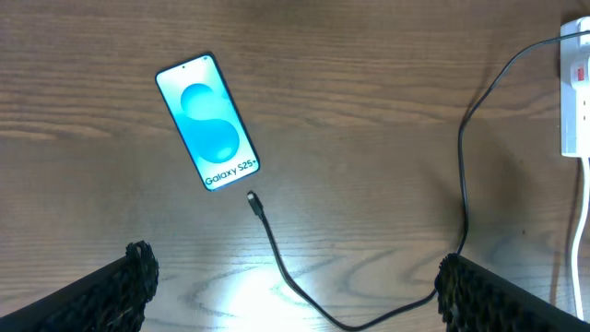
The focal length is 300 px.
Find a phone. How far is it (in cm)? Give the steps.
Position in the image: (191, 82)
Edges: (182, 63), (235, 180)
Size in pixels = sqrt((235 - 182)^2 + (180 - 63)^2) = 128 px
Actual size: about 15.4 cm
Depth = focal length * actual size / size in pixels = 300 * 15.4 / 128 = 36.1 cm
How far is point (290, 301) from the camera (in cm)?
40.8
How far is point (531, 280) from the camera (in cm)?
47.3
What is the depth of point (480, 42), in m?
0.435
